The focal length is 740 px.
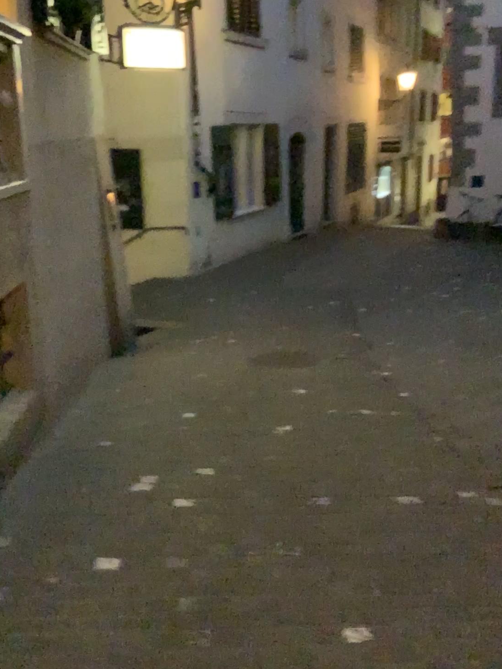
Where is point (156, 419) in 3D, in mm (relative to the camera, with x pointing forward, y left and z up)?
(4864, 618, -556)

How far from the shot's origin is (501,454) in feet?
14.1

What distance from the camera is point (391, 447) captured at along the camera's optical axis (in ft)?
14.4

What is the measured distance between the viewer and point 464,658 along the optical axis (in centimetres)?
238

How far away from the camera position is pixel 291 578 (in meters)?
2.86

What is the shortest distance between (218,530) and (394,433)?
1737 mm

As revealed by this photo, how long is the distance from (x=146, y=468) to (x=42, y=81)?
102 inches

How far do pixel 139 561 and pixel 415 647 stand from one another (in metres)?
1.13

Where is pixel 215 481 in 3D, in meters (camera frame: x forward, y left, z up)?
(3.84, 0.18, -0.76)

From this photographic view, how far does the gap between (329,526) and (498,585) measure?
0.77 m

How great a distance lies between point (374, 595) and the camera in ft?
8.97

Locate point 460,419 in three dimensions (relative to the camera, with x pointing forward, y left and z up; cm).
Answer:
(490, -138, -56)

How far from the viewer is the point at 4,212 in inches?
151

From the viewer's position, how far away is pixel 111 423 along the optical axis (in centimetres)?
480

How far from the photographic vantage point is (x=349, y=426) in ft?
15.6

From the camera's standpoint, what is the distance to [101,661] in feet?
7.71
